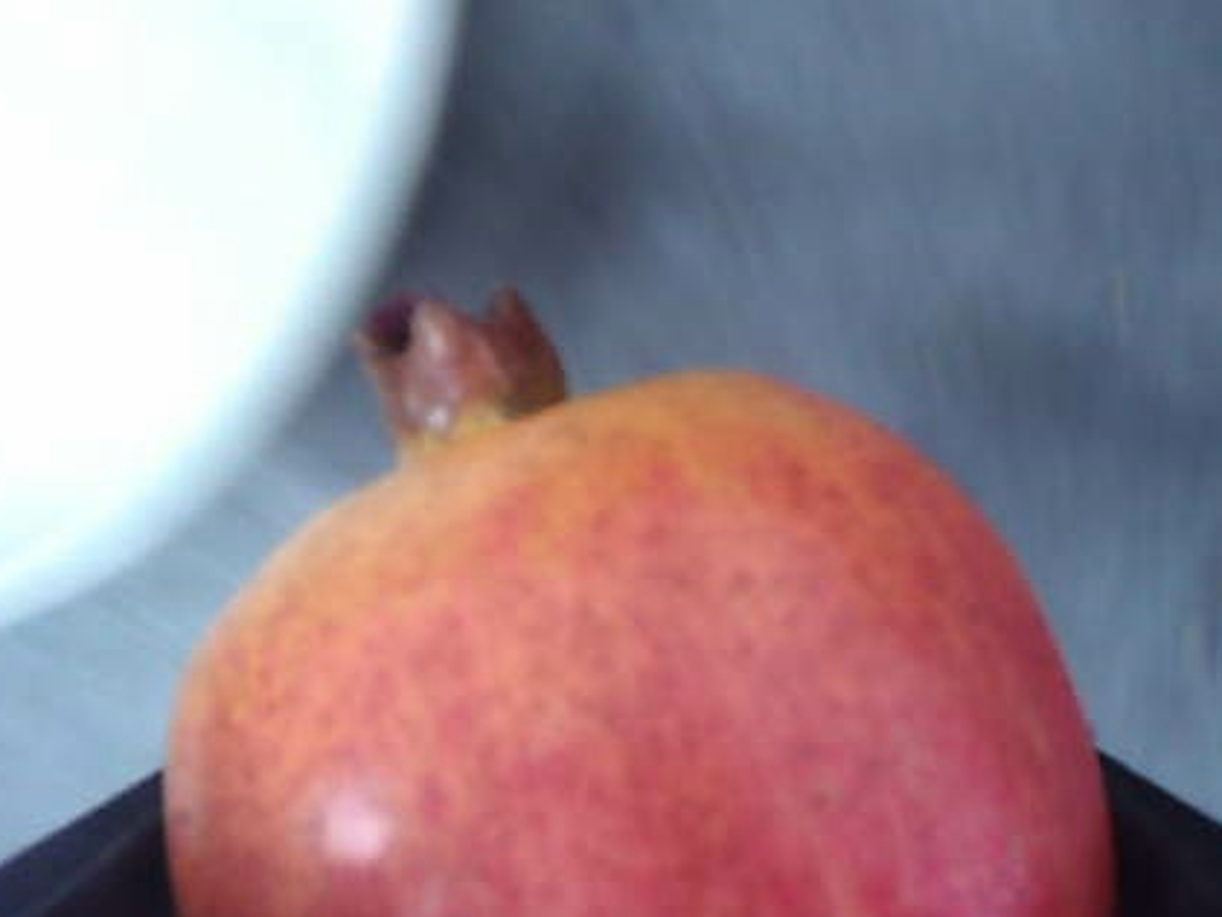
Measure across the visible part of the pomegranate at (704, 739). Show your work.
Real size ≈ 6.7 cm
Edges: (173, 739), (1089, 739)
Size in the image = 1089 - 173 = 916 px
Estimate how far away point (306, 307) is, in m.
0.17
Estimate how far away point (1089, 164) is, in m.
0.17
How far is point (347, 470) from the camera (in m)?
0.18
